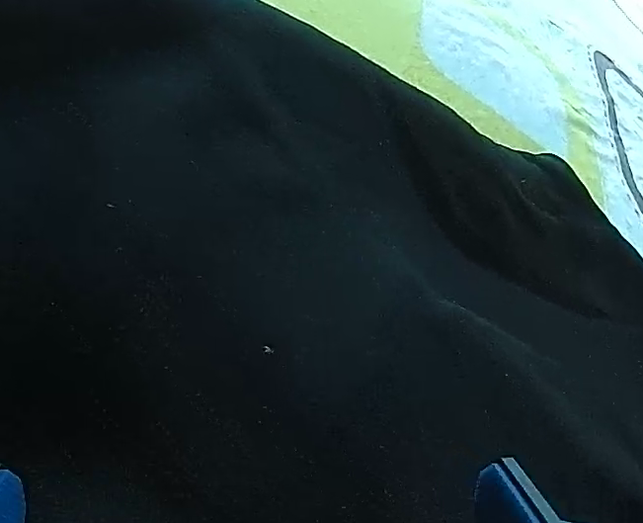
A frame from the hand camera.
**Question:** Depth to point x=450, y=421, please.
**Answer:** about 18cm

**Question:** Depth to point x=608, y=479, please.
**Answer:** about 22cm

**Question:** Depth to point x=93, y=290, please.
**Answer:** about 13cm

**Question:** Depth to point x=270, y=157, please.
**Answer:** about 17cm

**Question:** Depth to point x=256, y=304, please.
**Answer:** about 15cm

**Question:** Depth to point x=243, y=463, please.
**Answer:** about 13cm

